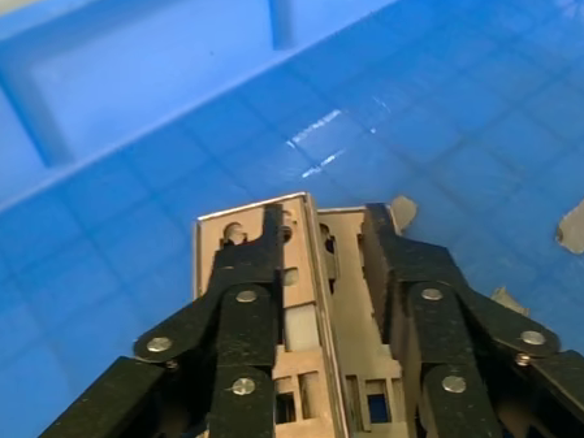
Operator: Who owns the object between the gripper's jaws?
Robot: I can't tell from the photo who owns it.
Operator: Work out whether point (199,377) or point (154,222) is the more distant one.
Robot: Point (154,222)
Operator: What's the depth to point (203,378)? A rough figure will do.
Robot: 111 millimeters
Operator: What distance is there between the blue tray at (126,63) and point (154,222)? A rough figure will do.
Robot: 68 millimeters
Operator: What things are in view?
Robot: Black gripper jaws, beige pieces with cutouts, a blue tray and greyish fragments
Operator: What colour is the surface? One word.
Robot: Blue
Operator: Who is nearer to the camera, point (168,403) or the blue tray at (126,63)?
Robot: Point (168,403)
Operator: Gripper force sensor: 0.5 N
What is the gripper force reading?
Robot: 0.5 N
